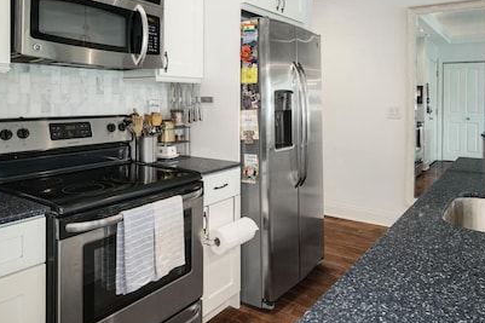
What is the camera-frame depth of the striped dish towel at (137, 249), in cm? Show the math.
Edges: (135, 207), (135, 291)
True size across the view ≈ 33.8 cm
Size in the image = 291 - 207 = 84 px
Focal length ≈ 390 px
Depth = focal length × true size / size in the image = 390 × 33.8 / 84 = 156.9 cm
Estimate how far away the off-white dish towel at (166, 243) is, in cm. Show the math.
Edges: (165, 199), (168, 274)
True size across the view ≈ 33.4 cm
Size in the image = √((168 - 165)² + (274 - 199)²) = 75 px
Depth = focal length × true size / size in the image = 390 × 33.4 / 75 = 173.7 cm
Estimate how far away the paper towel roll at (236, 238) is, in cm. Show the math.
Edges: (210, 246), (256, 223)
True size across the view ≈ 27.2 cm
Size in the image = √((256 - 210)² + (246 - 223)²) = 51 px
Depth = focal length × true size / size in the image = 390 × 27.2 / 51 = 208.0 cm
